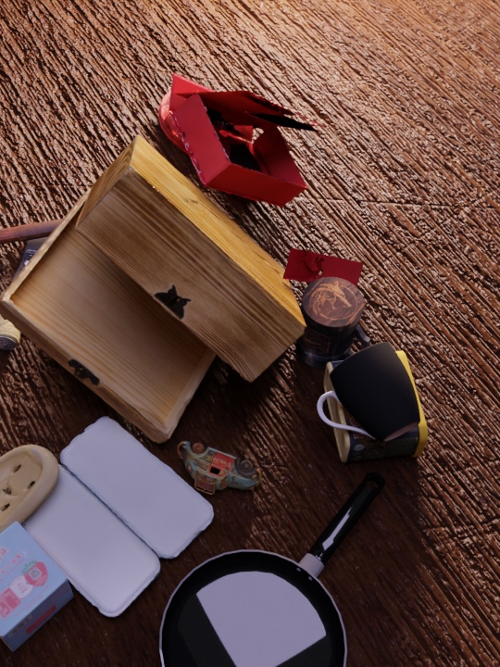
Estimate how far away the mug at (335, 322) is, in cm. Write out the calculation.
Edge pixels: (322, 277), (322, 366)
True size: about 11.9 cm
Size in pixels = 366 - 277 = 89 px
Focal length: about 850 px
Depth = focal length * true size / size in pixels = 850 * 11.9 / 89 = 113.7 cm
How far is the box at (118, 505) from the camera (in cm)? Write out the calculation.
Edge pixels: (63, 448), (174, 557)
True size: about 19.0 cm
Size in pixels = sqrt((174 - 63)^2 + (557 - 448)^2) = 156 px
Depth = focal length * true size / size in pixels = 850 * 19.0 / 156 = 103.5 cm
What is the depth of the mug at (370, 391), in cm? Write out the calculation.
Edge pixels: (356, 352), (401, 434)
True size: about 11.2 cm
Size in pixels = sqrt((401 - 356)^2 + (434 - 352)^2) = 94 px
Depth = focal length * true size / size in pixels = 850 * 11.2 / 94 = 101.3 cm
